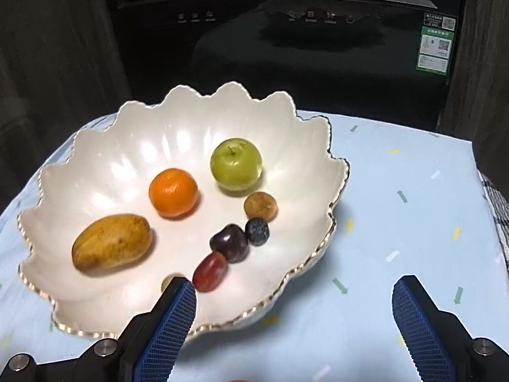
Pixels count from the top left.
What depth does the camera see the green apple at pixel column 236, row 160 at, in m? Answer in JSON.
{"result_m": 0.282}
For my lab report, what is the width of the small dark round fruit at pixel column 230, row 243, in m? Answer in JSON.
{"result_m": 0.028}
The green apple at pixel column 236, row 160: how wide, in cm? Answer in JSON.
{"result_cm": 4.6}
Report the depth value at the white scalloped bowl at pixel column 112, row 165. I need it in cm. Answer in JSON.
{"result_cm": 31.5}
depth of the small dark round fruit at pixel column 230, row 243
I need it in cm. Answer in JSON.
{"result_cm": 24.5}
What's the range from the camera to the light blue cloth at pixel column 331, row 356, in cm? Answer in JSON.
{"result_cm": 20.3}
